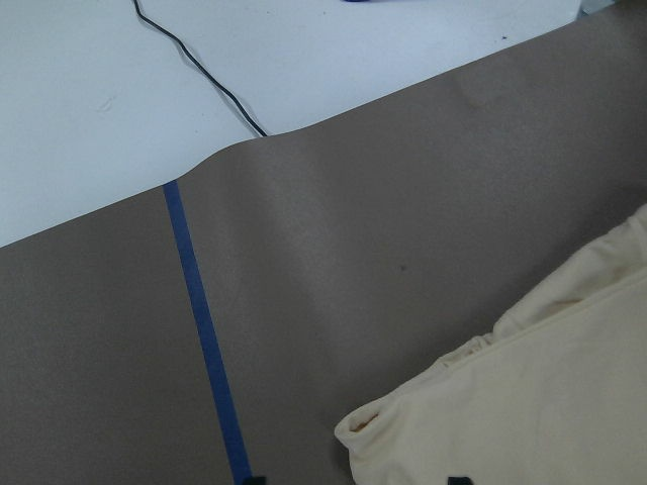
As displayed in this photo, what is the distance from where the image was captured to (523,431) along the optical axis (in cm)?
23.1

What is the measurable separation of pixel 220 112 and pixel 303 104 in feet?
0.27

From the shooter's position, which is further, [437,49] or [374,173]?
[437,49]

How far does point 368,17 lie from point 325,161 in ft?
0.82

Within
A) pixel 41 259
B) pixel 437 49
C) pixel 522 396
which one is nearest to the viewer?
pixel 522 396

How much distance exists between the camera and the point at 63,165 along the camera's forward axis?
470mm

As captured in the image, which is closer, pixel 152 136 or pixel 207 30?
pixel 152 136

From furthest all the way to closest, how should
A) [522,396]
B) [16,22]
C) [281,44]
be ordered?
[16,22]
[281,44]
[522,396]

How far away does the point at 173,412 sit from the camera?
26.2 centimetres

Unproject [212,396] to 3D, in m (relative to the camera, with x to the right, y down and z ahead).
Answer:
(-0.062, 0.084, 0.262)

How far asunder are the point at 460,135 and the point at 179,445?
0.24 metres

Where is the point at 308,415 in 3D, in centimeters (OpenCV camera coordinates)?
(-0.8, 9.1, 25.0)

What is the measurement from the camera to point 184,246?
0.30 meters

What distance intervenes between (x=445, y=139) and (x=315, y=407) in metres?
0.18

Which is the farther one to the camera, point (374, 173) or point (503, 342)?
point (374, 173)

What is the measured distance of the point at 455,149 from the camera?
0.958 feet

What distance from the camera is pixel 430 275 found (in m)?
0.27

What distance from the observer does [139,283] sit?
0.967 ft

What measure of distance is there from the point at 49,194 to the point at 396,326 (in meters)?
0.38

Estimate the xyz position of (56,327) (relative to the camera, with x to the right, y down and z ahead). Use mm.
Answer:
(-167, 52, 293)

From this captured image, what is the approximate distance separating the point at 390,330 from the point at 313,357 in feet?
0.15

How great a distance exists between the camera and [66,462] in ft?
0.86

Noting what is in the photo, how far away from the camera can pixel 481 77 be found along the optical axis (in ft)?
1.01
